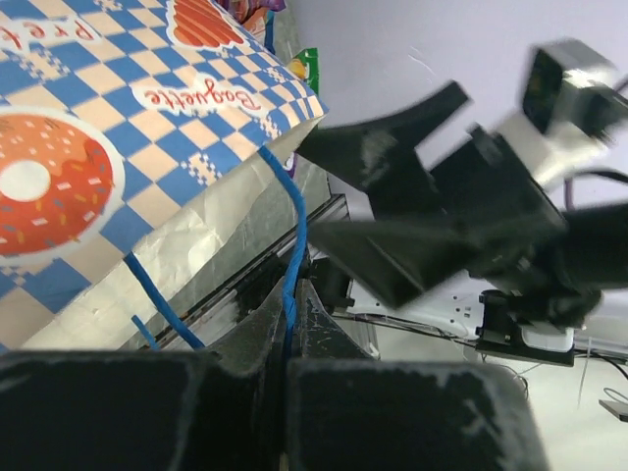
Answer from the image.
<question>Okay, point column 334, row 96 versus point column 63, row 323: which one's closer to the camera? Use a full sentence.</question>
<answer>Depth-wise, of point column 334, row 96 and point column 63, row 323, the nearer is point column 63, row 323.</answer>
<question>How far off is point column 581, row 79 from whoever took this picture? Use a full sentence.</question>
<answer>From the lens, point column 581, row 79 is about 19.1 cm away.</answer>
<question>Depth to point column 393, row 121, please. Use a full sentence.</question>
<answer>The z-distance from the camera to point column 393, row 121 is 25.9 cm.</answer>
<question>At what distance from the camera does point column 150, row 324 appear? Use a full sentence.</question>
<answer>Judging by eye, point column 150, row 324 is 46.2 cm from the camera.</answer>
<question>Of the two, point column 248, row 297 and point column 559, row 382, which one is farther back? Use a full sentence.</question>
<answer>When point column 248, row 297 and point column 559, row 382 are compared by camera distance, the farther is point column 559, row 382.</answer>
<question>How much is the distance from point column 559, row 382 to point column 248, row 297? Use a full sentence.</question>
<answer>The Euclidean distance from point column 559, row 382 to point column 248, row 297 measures 67.3 cm.</answer>
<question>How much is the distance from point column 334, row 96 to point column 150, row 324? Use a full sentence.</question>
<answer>The 3D distance between point column 334, row 96 and point column 150, row 324 comes to 55.5 cm.</answer>
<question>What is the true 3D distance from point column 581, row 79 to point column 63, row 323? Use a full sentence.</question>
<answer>The actual distance between point column 581, row 79 and point column 63, row 323 is close to 38.6 cm.</answer>
